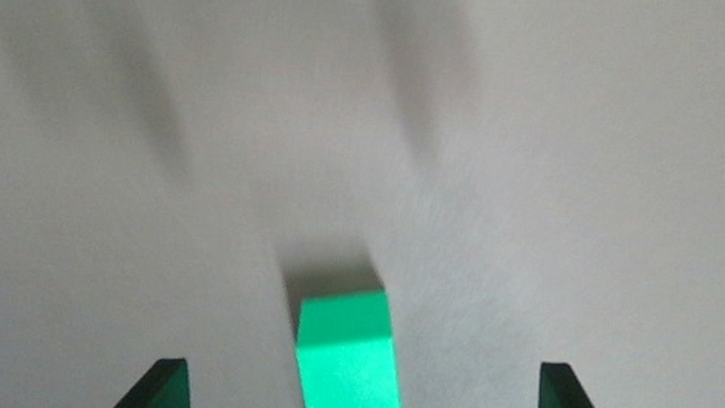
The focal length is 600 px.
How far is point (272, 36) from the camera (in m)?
0.206
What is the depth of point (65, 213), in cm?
22.0
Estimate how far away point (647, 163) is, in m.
0.224
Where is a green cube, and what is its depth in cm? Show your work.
Position in the image: (345, 352)
Edges: (299, 365), (392, 352)
Size in pixels = √((392 − 299)² + (365 − 352)²) = 94 px
Real size ≈ 3.1 cm
Distance = focal length × real size / size in pixels = 600 × 3.1 / 94 = 19.8 cm
